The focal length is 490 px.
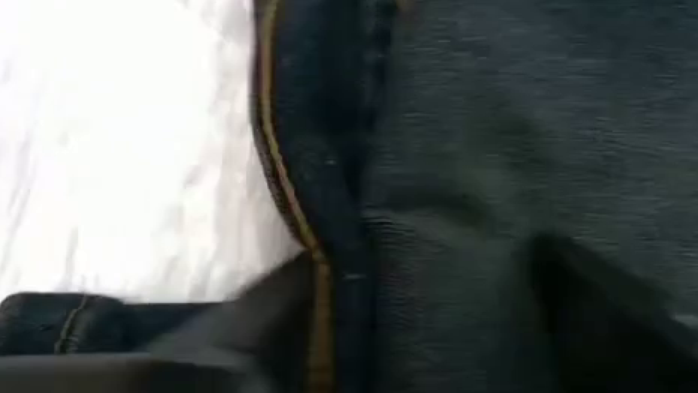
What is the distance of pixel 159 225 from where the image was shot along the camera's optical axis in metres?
0.11

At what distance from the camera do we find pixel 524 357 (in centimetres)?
9.5

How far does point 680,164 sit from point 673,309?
0.259 feet

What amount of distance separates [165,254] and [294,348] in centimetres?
4.8

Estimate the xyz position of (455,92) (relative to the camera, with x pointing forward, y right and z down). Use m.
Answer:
(0.119, 0.027, -0.026)

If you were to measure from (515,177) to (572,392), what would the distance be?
5.0cm

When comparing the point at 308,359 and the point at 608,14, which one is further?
the point at 608,14

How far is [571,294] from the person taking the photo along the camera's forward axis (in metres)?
0.08

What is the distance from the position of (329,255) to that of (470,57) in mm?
65

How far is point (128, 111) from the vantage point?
0.11 m

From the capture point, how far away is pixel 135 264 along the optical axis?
10.6cm

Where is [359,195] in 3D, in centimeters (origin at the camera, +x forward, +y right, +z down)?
(10.7, 0.3, 0.0)

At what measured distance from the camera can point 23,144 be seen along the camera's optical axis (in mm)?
106

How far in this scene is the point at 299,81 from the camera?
0.11 meters

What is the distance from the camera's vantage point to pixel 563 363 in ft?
0.29

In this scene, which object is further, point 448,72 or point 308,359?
point 448,72

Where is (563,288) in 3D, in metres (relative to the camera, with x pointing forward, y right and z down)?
(0.087, 0.040, 0.017)

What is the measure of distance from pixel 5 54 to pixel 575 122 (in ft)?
0.44

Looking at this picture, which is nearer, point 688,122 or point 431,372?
point 431,372

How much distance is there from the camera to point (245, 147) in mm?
114

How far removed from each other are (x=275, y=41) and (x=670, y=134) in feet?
0.36
